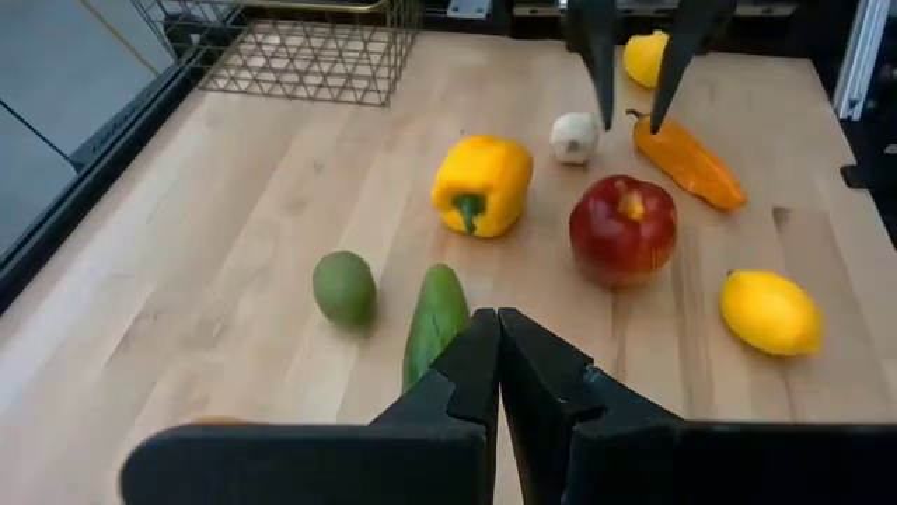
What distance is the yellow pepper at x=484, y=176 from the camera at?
The yellow pepper at x=484, y=176 sits 34.8 cm from the camera.
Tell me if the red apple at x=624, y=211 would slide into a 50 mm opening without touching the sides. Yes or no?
No.
